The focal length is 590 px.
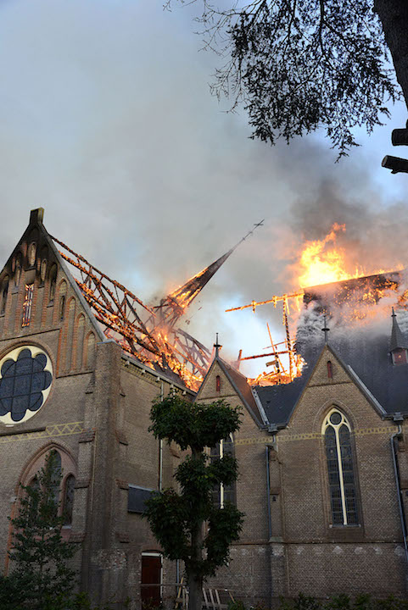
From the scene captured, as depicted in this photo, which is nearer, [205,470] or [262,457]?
[205,470]

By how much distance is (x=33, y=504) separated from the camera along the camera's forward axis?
23.9 metres

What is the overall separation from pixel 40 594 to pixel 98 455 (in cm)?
700

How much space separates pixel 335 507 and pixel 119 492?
11155mm

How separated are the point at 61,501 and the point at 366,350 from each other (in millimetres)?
21008

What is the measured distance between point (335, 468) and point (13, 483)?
1677 centimetres

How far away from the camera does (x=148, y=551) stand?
29.6m

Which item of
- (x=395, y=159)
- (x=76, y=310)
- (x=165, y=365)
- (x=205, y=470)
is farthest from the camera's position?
(x=165, y=365)

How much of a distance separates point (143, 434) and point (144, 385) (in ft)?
9.03

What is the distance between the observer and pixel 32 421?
31.2 metres

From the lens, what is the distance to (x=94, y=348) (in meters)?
31.1

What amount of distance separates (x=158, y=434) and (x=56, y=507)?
663 centimetres

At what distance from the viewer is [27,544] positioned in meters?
22.7

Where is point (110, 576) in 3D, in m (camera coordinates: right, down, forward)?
(-4.10, 11.96, 25.78)

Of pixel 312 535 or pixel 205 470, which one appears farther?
pixel 312 535

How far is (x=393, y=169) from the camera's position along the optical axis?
721 cm

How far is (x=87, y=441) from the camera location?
28.2m

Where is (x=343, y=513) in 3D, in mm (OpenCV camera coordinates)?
(7123, 10642, 29828)

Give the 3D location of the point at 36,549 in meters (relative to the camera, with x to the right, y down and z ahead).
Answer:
(-7.15, 10.46, 25.06)

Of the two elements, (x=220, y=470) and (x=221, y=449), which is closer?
(x=220, y=470)

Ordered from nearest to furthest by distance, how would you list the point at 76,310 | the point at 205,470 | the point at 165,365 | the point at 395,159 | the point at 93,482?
1. the point at 395,159
2. the point at 205,470
3. the point at 93,482
4. the point at 76,310
5. the point at 165,365

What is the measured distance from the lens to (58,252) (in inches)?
1367

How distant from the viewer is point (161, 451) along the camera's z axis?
109 ft
